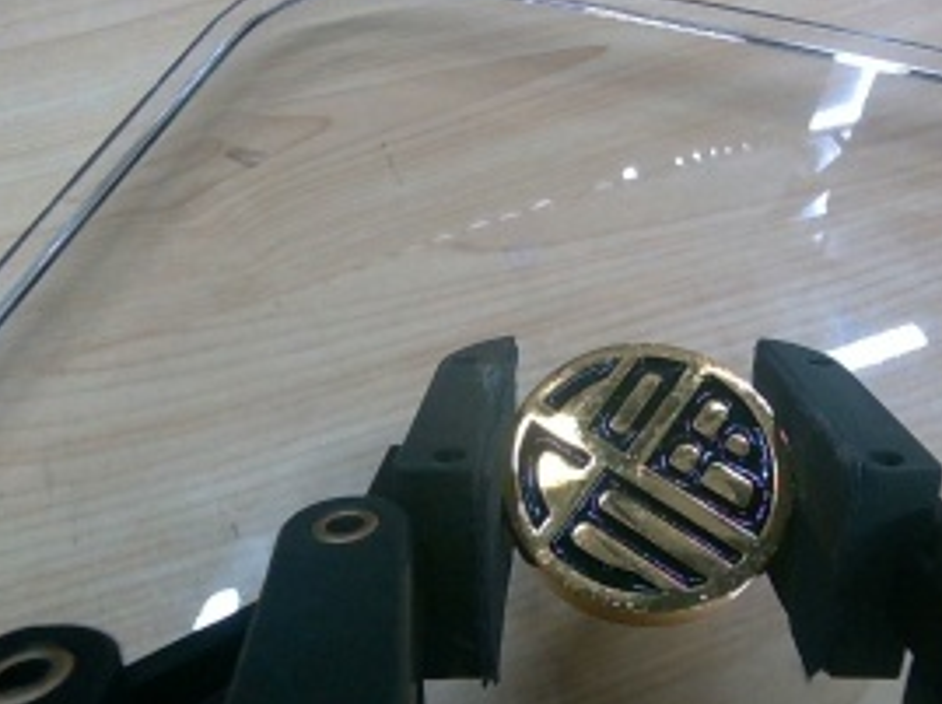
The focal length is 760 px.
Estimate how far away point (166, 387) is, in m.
0.145
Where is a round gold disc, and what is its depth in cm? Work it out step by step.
Position in the image: (649, 506)
Opposite edges: (509, 483), (786, 483)
Span in the image = 786 - 509 = 277 px
True span ≈ 3.1 cm
Depth = focal length × true span / span in the image = 760 × 3.1 / 277 = 8.5 cm
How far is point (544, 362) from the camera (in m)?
0.147
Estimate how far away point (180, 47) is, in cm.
20.2
